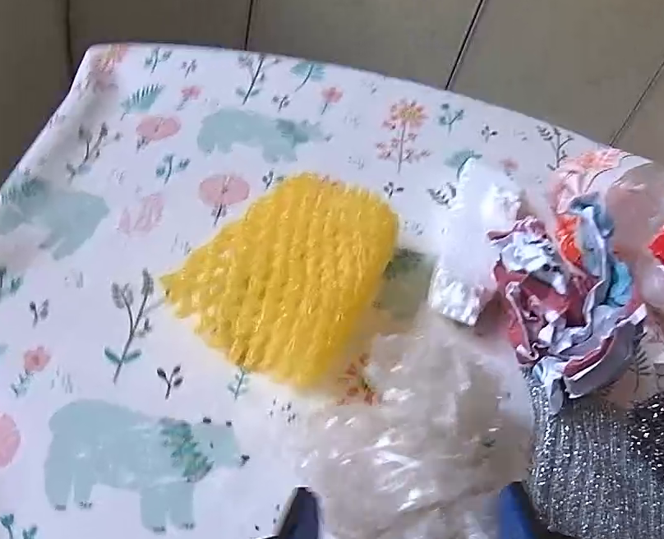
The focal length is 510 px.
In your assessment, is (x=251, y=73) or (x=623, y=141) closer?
(x=251, y=73)

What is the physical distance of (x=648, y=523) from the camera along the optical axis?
13.7cm

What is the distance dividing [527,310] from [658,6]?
0.936 meters

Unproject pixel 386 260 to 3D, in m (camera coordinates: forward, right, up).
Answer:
(0.178, 0.019, 0.003)

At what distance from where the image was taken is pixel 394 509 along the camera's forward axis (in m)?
0.111

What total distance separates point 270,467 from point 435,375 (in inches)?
2.27

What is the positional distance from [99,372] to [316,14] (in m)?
0.856

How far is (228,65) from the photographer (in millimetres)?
270

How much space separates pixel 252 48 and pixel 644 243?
0.878 m

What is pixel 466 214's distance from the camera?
21.6 centimetres

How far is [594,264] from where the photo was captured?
15.0 cm

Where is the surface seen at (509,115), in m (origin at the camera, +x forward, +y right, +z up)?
(0.287, 0.103, 0.098)

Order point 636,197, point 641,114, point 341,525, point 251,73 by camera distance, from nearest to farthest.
1. point 341,525
2. point 636,197
3. point 251,73
4. point 641,114

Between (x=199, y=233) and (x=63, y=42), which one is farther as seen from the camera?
(x=63, y=42)

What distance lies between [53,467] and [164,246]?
0.093 meters

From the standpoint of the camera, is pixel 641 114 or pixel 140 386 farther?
pixel 641 114

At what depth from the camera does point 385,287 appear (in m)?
0.196

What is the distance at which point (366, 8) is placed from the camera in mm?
835

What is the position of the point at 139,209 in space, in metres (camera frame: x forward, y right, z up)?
(0.204, -0.082, 0.028)

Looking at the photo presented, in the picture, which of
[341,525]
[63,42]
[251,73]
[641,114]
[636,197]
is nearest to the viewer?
[341,525]

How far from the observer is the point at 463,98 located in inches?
11.30

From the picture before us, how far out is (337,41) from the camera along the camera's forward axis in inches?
35.01

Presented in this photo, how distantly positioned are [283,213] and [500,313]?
0.093m
